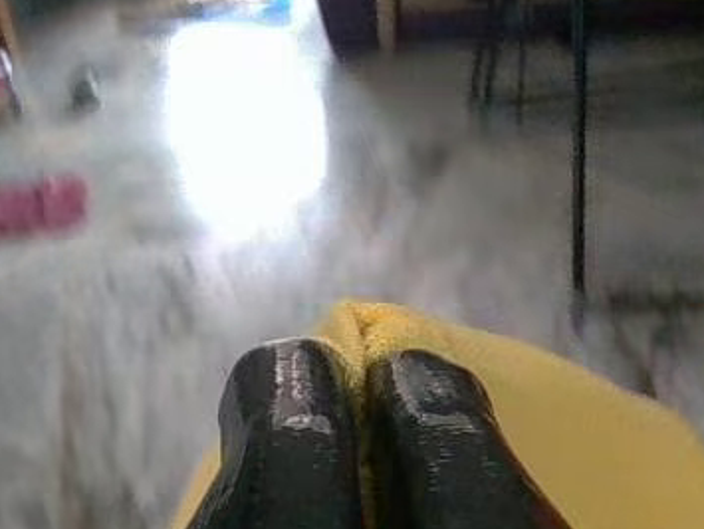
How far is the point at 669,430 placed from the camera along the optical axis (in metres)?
0.14

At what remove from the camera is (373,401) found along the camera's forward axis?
0.09 meters

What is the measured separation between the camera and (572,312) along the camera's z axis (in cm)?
119.9

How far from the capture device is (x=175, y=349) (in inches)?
45.80

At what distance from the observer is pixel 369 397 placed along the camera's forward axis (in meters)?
0.09

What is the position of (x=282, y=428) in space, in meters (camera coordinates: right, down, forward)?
(-0.006, 0.015, 0.071)

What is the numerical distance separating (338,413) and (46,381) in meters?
1.14

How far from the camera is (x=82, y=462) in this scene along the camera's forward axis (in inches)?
38.69

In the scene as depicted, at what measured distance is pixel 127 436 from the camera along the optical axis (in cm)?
102.0

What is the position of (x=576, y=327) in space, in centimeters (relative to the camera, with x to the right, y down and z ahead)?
(32.2, 9.2, 117.3)

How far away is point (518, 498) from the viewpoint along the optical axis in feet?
0.21

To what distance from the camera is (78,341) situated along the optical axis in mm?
1185

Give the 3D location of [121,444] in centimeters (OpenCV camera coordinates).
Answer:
(-29.8, 23.3, 100.6)
